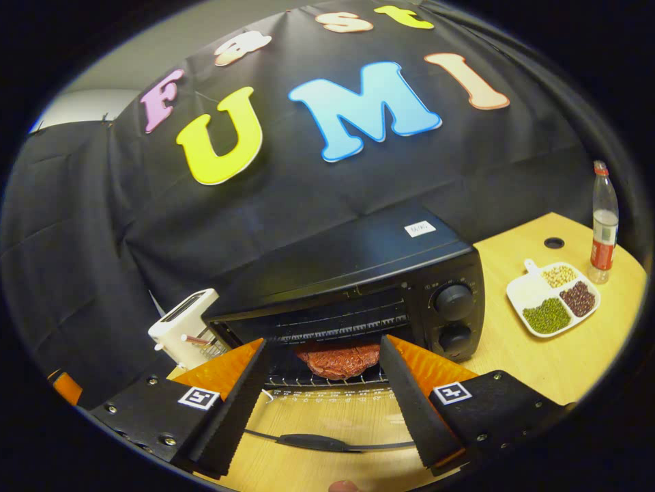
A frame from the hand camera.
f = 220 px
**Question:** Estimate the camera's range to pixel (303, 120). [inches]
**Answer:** It's 18.2 in away.

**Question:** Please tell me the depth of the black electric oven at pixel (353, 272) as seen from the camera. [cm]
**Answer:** It's about 19.1 cm away.

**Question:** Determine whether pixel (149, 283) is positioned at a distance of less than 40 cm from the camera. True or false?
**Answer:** False

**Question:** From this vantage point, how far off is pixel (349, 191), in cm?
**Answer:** It's roughly 51.4 cm from the lens.

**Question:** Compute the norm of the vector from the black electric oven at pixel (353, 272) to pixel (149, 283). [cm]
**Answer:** Roughly 94.6 cm in a straight line.

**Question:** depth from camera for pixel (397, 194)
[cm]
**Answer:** The depth is 49.4 cm.

